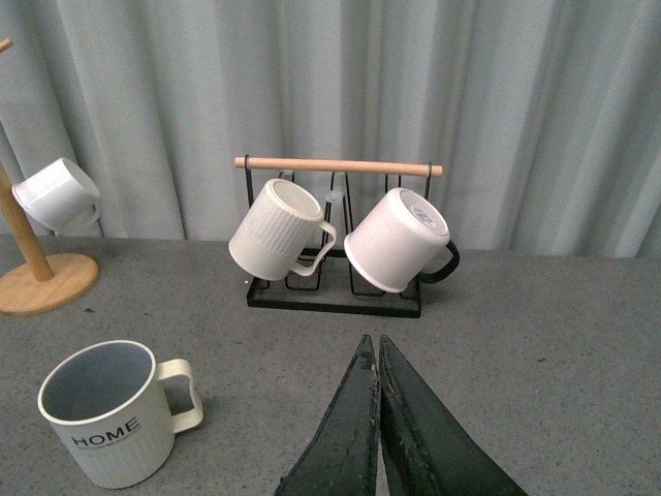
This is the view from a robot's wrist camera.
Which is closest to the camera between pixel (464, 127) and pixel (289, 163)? Pixel (289, 163), I think.
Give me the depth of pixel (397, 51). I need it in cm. It's roughly 54.8 cm from the lens.
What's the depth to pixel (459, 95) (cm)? Pixel (459, 95) sits about 58.1 cm away.
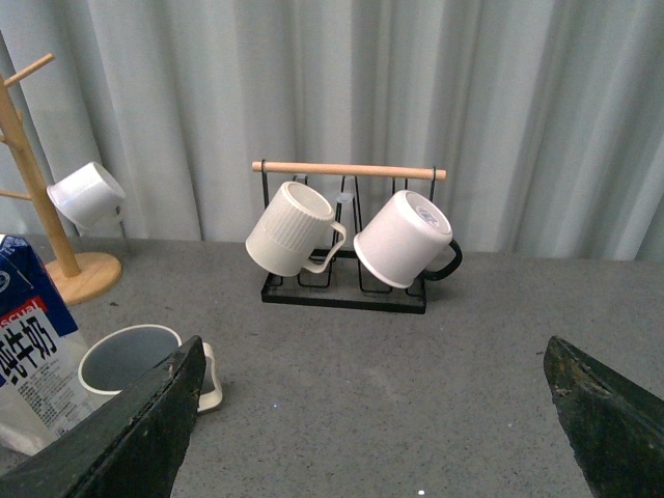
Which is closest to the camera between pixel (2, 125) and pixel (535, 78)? Pixel (2, 125), I think.
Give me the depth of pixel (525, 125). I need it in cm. It's roughly 58.6 cm from the lens.
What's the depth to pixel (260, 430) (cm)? Pixel (260, 430) sits about 39.8 cm away.
